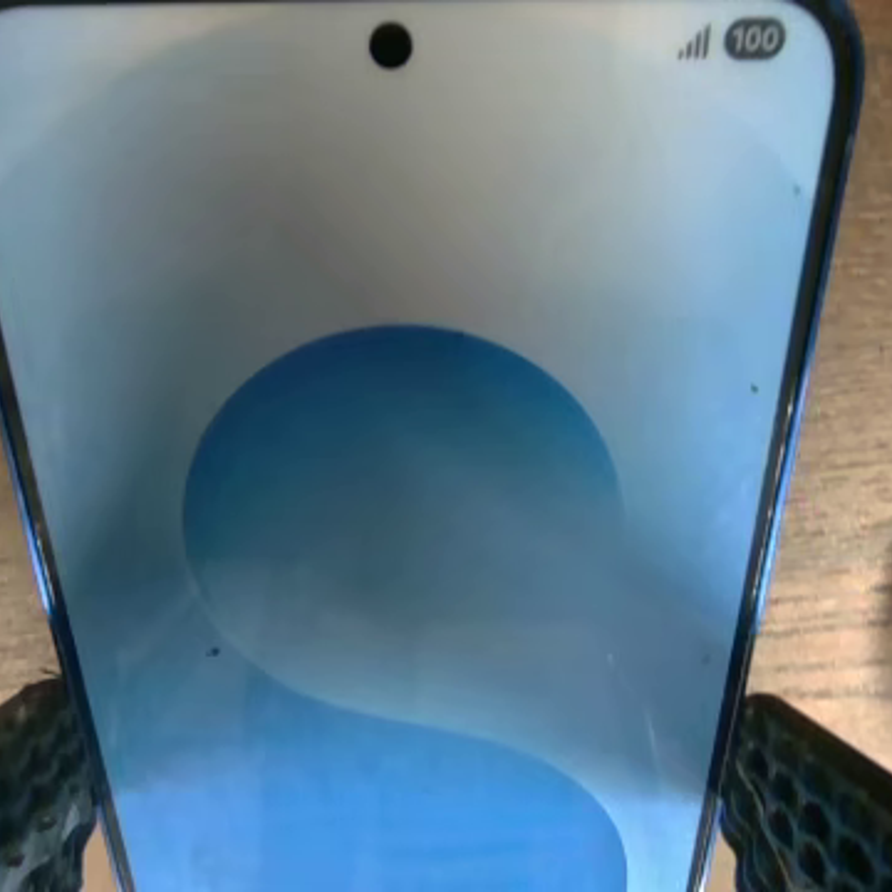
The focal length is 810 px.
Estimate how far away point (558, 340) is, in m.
0.073
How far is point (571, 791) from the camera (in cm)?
9.5
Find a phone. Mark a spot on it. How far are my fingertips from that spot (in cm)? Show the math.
Where the fingertips would meet: at (416, 732), depth ~ 9.5 cm
Phone: at (392, 249), depth ~ 7.0 cm
Ahead = object depth - fingertip depth = 7.0 - 9.5 = -2.5 cm
Right of the fingertips ~ -0.2 cm
Down from the fingertips ~ -5.1 cm
Distance = sqrt(ahead**2 + right**2 + down**2) = sqrt((-2.5)**2 + (-0.2)**2 + (-5.1)**2) = 5.7 cm
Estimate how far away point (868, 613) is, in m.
0.171
